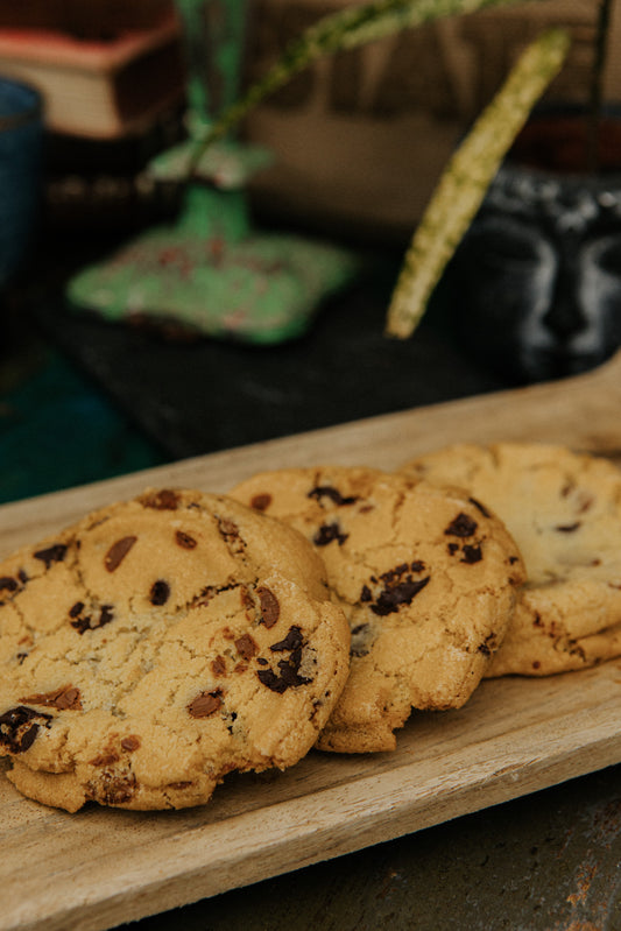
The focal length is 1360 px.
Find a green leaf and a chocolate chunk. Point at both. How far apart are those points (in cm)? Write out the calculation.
Green leaf: at (470, 178), depth: about 49.2 cm
Chocolate chunk: at (286, 664), depth: about 37.6 cm
Gap in the image plane: about 17.1 cm
Depth gap = 49.2 - 37.6 = 11.6 cm
Straight-line distance = sqrt(gap in the image plane^2 + depth gap^2) = sqrt(17.1^2 + 11.6^2) = 20.7 cm
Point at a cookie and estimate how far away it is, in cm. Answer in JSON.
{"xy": [399, 590], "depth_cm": 40.3}
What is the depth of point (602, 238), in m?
0.547
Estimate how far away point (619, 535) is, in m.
0.433
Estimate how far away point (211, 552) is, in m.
0.402
